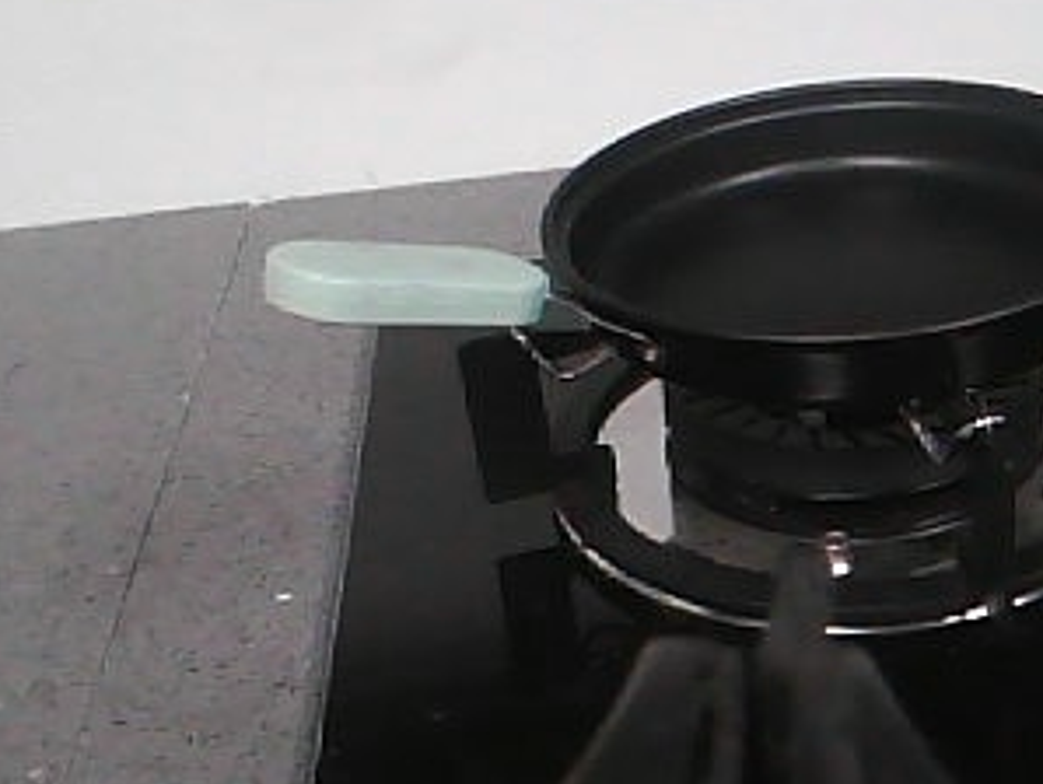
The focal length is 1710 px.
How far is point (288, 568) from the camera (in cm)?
48.5
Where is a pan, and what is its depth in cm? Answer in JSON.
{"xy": [852, 250], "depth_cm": 50.5}
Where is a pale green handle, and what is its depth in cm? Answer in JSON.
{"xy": [376, 285], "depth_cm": 37.0}
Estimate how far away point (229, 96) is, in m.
0.70
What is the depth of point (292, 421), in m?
0.56
